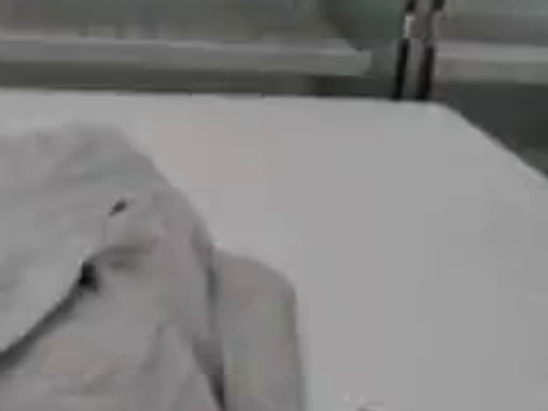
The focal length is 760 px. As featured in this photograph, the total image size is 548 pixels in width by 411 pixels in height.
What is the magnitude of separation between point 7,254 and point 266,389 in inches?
6.92

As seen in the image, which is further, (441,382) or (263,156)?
(263,156)

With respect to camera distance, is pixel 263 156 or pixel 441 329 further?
pixel 263 156

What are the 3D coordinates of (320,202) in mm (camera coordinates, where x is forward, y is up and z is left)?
(524, 1, -31)

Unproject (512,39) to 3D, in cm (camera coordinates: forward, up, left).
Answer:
(156.2, 32.4, -47.1)

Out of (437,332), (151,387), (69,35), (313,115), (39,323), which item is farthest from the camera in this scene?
(69,35)

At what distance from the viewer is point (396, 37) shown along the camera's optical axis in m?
1.252

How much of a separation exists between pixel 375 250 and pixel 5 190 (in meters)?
0.240

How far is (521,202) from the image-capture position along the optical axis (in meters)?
0.559

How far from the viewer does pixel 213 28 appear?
1358 millimetres

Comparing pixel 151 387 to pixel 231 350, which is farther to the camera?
pixel 231 350

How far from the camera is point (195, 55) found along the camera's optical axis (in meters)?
1.255

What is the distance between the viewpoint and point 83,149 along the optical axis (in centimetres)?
54.7

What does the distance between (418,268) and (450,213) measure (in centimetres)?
9.8

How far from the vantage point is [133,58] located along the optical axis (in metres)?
1.235

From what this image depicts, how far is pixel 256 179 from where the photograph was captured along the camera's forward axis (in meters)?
0.554

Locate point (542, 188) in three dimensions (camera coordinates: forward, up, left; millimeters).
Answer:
(588, 12, -203)

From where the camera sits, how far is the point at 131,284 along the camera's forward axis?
368 mm

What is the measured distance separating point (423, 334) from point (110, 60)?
3.148 feet

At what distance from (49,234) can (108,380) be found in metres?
0.149

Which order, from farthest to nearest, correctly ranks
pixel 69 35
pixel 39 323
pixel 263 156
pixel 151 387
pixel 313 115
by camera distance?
pixel 69 35 → pixel 313 115 → pixel 263 156 → pixel 39 323 → pixel 151 387

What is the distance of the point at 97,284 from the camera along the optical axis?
37.0 cm

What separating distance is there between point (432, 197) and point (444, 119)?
210 millimetres
